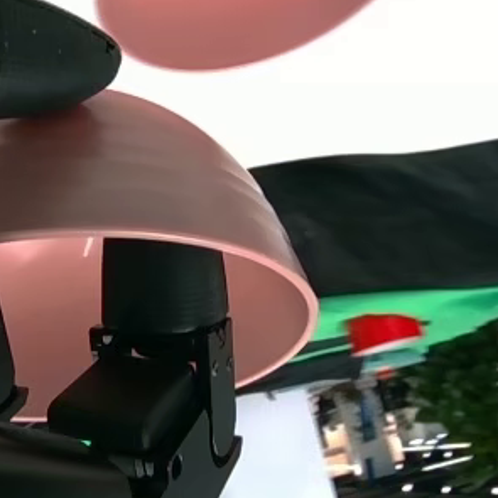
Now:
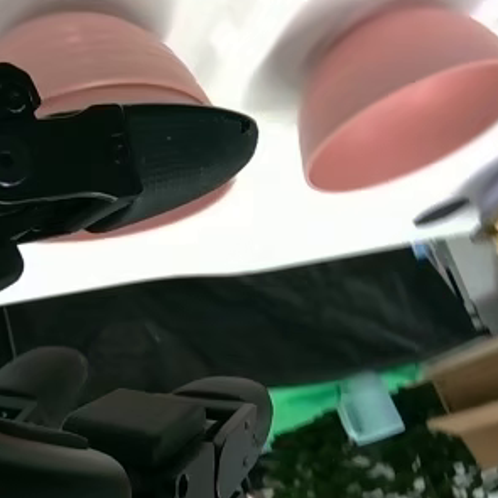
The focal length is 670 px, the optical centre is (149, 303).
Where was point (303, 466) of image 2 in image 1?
[451, 385]
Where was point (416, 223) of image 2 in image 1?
out of view
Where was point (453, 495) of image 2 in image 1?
out of view
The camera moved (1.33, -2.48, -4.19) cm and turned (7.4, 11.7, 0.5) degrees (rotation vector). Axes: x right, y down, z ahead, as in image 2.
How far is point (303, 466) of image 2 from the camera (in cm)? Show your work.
In image 1: (451, 385)
Lens distortion: small
Without the rotation = (451, 385) rotated by (-7.4, -11.7, -0.5) degrees = (304, 464)
Shift in y = 464 - 466 = -2 px, too small to triangulate
Depth: about 353.4 cm
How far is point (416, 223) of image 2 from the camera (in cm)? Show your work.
In image 1: out of view, so can't triangulate
Depth: about 69.6 cm
